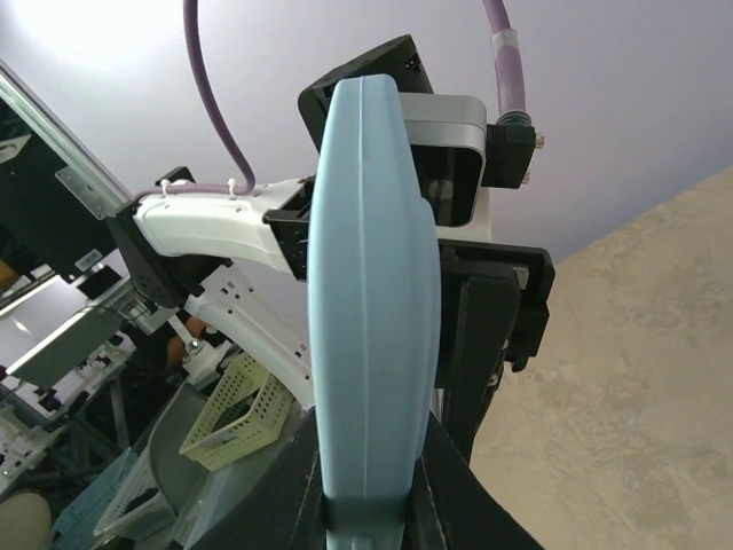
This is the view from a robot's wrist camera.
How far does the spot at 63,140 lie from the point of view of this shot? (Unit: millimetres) Roughly 745 millimetres.
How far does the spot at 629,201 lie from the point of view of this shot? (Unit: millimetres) Roughly 693 millimetres.
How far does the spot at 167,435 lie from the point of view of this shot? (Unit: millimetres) Roughly 981 millimetres.
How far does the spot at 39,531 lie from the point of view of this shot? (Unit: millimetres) Roughly 1241 millimetres.
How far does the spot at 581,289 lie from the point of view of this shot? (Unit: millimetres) Roughly 618 millimetres.
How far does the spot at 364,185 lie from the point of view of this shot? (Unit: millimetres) Roughly 60 millimetres.
